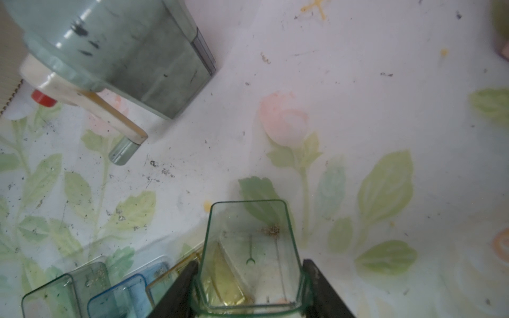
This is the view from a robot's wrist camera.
Operator: Looking at the image, how far left or right of the fingertips is the dusty green pencil sharpener at (118, 55)?
Robot: Left 6.4 centimetres
Operator: If the gripper moves 7 centimetres in the direction it points, is it still short of the dusty green pencil sharpener at (118, 55), or not? Write 1 for yes and 0 for no.
Robot: 0
Operator: If I want the jaws centered on the dusty green pencil sharpener at (118, 55) vertically in the wrist view, how far up or down do I go?
Robot: Up 9.4 centimetres
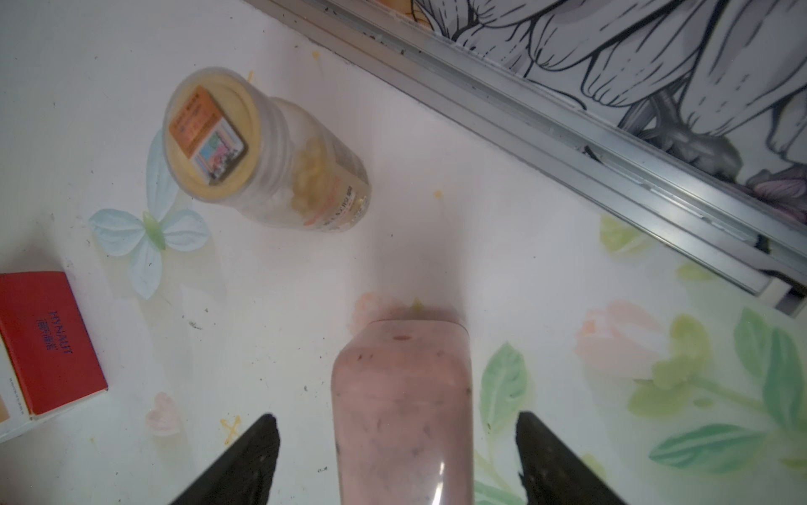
Operator: Looking at the image, how far left or right of the fingertips is the yellow lid at (262, 152)?
Robot: Left 4.4 centimetres
Operator: If the gripper moves 2 centimetres in the direction it points, is it still short of the yellow lid at (262, 152), or not? Write 1 for yes and 0 for no.
Robot: 1
Operator: If I want the jaws centered on the pink plastic pencil sharpener at (402, 394) vertically in the wrist view, how far up or down do I go?
Robot: Up 0.5 centimetres
